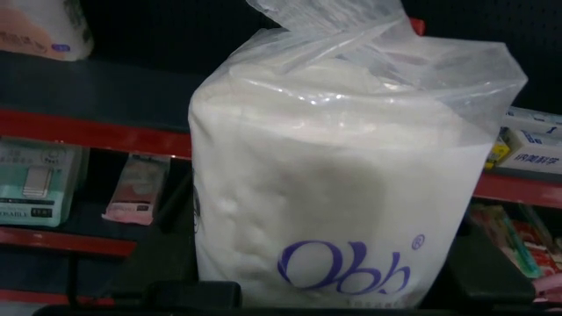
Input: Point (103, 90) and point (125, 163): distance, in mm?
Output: 444 mm.
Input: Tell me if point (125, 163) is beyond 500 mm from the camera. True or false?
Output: True.
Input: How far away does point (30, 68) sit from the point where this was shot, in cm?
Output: 44.0 cm.
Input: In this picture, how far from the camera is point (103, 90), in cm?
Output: 43.0 cm.
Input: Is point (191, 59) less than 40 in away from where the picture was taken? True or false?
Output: True.
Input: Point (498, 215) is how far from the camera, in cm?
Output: 84.3 cm.
